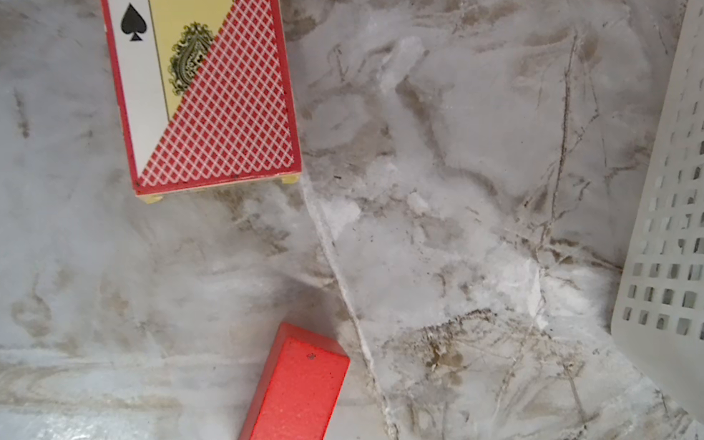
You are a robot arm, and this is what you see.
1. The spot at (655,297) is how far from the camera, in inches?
8.1 in
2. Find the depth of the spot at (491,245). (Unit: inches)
9.2 in
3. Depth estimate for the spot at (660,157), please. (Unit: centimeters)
23.4 cm
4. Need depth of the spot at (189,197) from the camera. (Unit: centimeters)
20.5 cm
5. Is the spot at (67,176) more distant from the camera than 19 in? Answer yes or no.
No
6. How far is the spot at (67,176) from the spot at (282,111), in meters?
0.089 m
